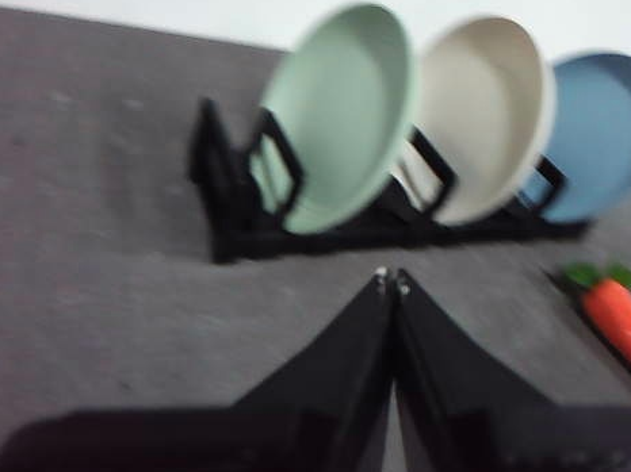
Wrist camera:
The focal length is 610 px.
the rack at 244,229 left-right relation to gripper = Left.
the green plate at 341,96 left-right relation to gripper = Left.
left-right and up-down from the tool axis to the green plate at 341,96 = Left: 43mm, then down: 58mm.
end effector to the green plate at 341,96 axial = 404mm.
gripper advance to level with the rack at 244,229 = 312mm.
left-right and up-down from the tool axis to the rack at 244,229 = Left: 114mm, then down: 140mm.
